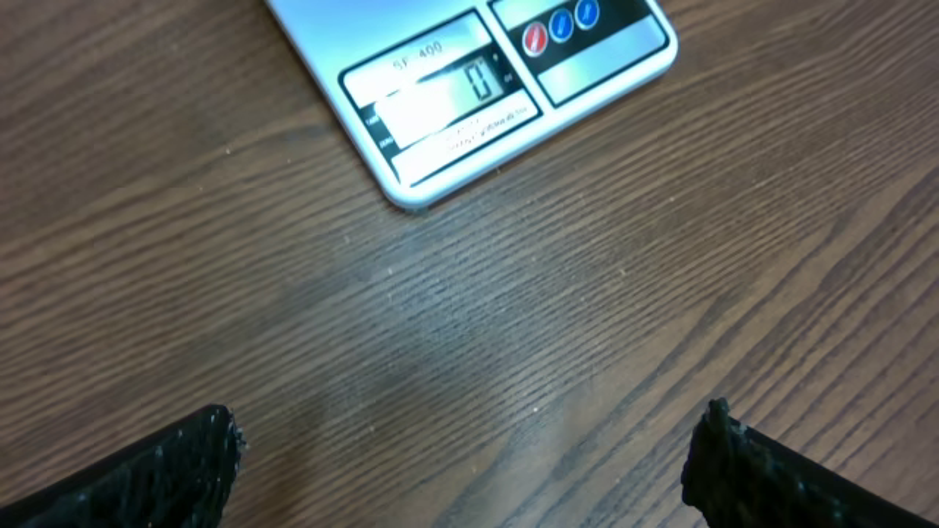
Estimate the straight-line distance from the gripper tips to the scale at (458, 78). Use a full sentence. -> The Euclidean distance from the gripper fingertips to the scale is 15.1 cm.
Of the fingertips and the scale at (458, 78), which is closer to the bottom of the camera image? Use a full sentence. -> The fingertips are nearer the bottom of the camera image than the scale at (458, 78).
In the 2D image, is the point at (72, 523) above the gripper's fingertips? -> No.
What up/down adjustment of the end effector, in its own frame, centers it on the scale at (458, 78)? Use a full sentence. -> The up/down move of the end effector in its own frame that lines it up with the scale at (458, 78) is 5.5 cm up.
